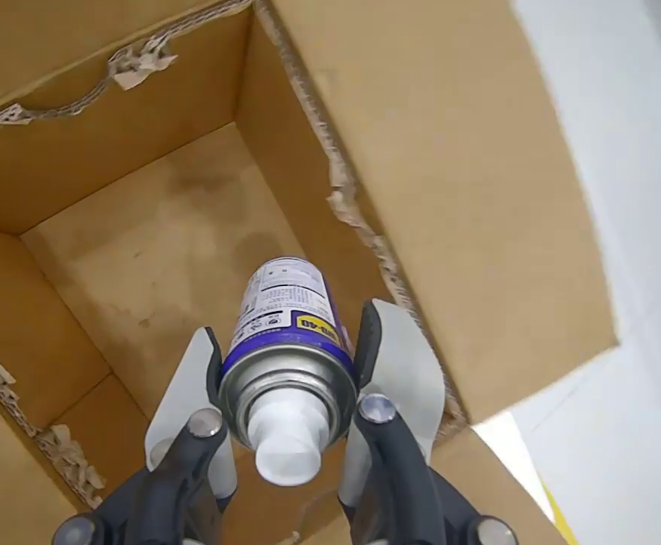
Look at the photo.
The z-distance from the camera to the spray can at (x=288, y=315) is 107 millimeters.
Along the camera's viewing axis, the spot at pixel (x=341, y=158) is 220 millimeters out.
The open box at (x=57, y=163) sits 235 millimeters from the camera.
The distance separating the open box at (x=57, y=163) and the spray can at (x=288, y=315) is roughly 230 millimeters.
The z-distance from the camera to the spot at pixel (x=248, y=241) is 346 millimeters.
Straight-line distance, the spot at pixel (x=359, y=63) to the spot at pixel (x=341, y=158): 52 millimeters.
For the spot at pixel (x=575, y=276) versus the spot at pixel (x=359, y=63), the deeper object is the spot at pixel (x=575, y=276).
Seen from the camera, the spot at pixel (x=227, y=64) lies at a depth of 249 millimeters.
